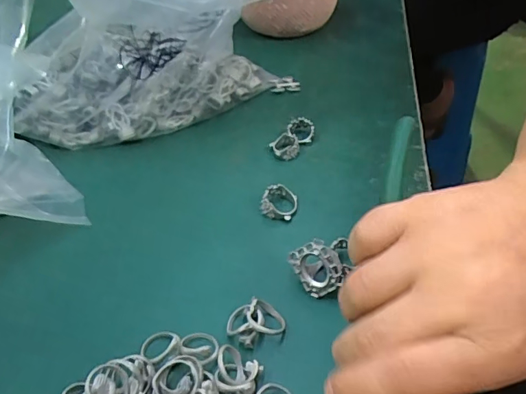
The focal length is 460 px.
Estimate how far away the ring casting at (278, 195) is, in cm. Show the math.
Edges: (260, 202), (297, 202)
Physical size ≈ 2.7 cm
Size in pixels = 297 − 260 = 37 px
Distance from the camera = focal length × physical size ÷ size in pixels = 460 × 2.7 ÷ 37 = 33.6 cm
